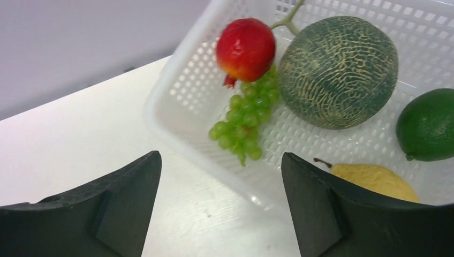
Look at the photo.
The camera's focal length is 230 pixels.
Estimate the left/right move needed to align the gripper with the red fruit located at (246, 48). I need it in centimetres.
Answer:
right by 2.6 cm
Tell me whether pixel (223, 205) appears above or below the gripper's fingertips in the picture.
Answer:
below
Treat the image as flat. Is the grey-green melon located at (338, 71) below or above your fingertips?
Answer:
above
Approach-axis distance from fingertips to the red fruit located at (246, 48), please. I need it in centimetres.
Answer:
~15.1 cm
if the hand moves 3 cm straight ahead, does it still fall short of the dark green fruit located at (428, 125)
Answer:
yes
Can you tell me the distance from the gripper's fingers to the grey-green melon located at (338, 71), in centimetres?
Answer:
~13.6 cm
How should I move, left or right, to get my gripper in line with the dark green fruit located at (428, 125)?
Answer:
right
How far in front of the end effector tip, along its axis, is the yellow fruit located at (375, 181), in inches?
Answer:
~0.9 in
